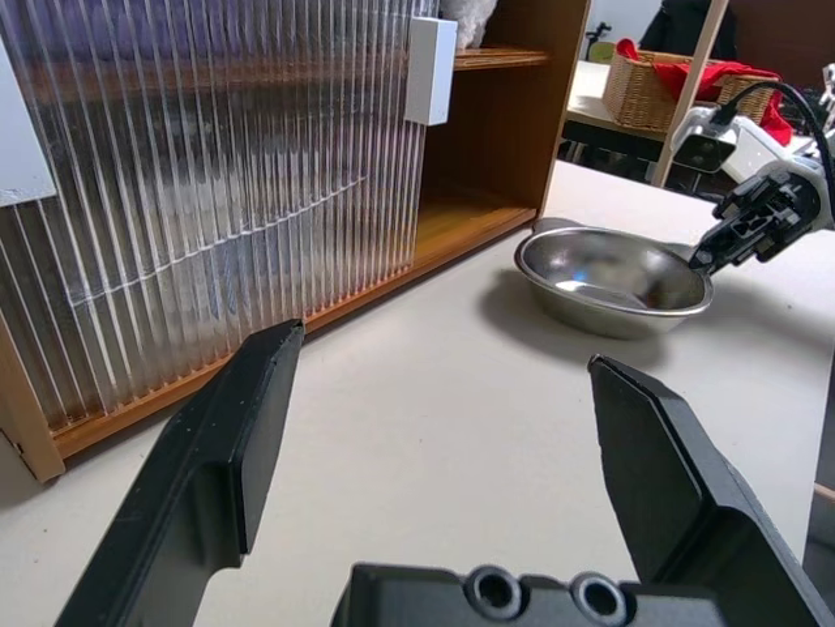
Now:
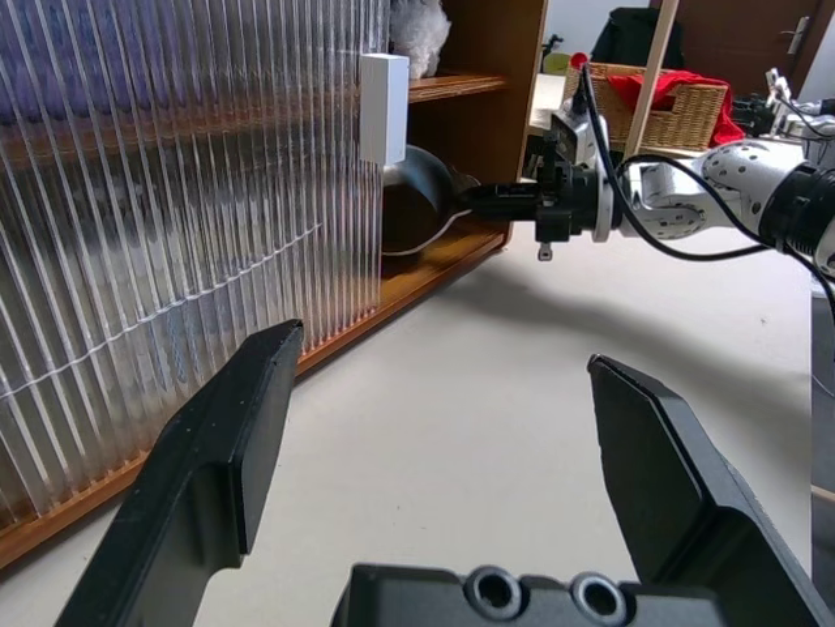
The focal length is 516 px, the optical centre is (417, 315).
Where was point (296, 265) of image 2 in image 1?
[340, 215]
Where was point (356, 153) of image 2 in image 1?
[402, 113]
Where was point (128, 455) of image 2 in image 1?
[181, 372]
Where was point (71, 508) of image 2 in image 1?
[132, 411]
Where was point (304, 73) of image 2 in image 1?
[359, 32]
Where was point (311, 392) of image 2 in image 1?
[344, 339]
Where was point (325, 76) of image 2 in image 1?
[378, 36]
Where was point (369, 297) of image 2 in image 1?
[404, 254]
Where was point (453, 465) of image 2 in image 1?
[474, 408]
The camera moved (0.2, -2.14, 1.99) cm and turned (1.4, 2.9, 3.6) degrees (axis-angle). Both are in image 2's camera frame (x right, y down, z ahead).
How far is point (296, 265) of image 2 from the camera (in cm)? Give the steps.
Match in image 1: (340, 215)
Lens distortion: small
Without the rotation = (340, 215) rotated by (-1.4, -2.9, -3.6) degrees = (308, 233)
Disparity in y = 233 - 265 = -32 px
Pixels from centre = 233 - 315 = -82 px
Depth = (focal length * move down - pixels from centre * move ahead) / disparity = (516 * (-2.14) - (-82) * 1.99) / (-32) = (-1104.24 - (-163.18)) / (-32) = -941.06 / (-32) = 29.4 cm
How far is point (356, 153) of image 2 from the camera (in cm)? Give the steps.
Match in image 1: (402, 113)
Lens distortion: small
Without the rotation = (402, 113) rotated by (-1.4, -2.9, -3.6) degrees = (364, 129)
Disparity in y = 129 - 153 = -24 px
Pixels from centre = 129 - 315 = -186 px
Depth = (focal length * move down - pixels from centre * move ahead) / disparity = (516 * (-2.14) - (-186) * 1.99) / (-24) = (-1104.24 - (-370.14)) / (-24) = -734.1 / (-24) = 30.6 cm
